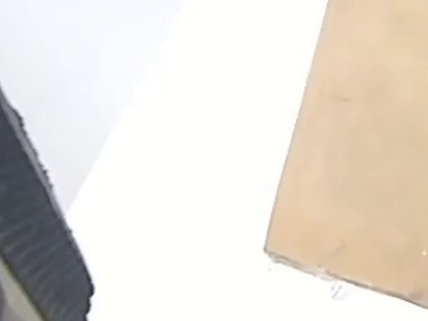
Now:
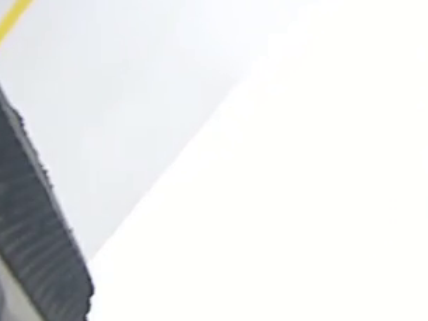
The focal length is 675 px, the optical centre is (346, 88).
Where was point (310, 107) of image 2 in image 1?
[142, 224]
